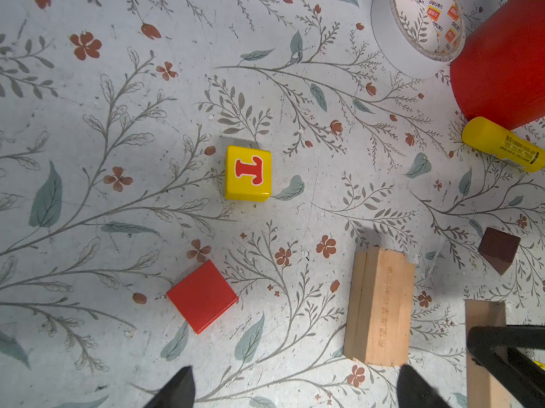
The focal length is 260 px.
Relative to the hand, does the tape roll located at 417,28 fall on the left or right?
right
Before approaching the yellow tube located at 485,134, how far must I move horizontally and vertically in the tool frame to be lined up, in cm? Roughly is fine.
18 cm to the right, 5 cm up
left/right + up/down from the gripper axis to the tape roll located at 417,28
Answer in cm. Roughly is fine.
13 cm to the right, 14 cm up
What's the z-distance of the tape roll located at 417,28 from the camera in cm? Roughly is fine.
approximately 26 cm
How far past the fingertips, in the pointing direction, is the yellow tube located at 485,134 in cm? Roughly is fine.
approximately 20 cm
